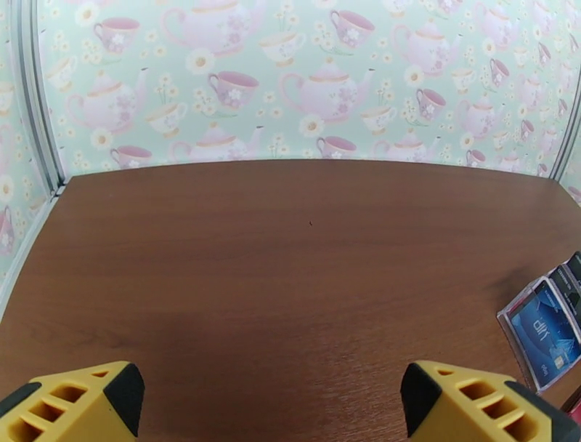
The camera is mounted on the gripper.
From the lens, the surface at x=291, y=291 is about 25.0 centimetres away.
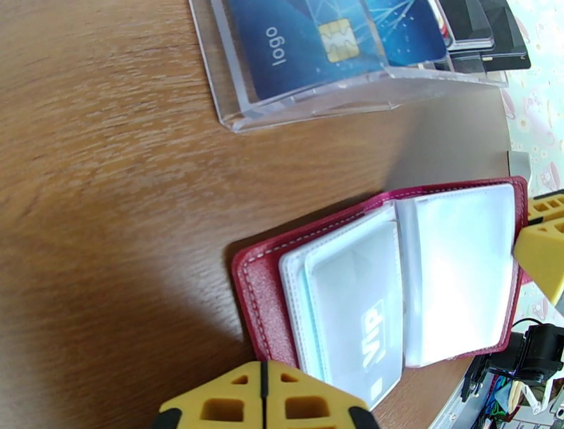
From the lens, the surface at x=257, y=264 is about 8.4 centimetres away.
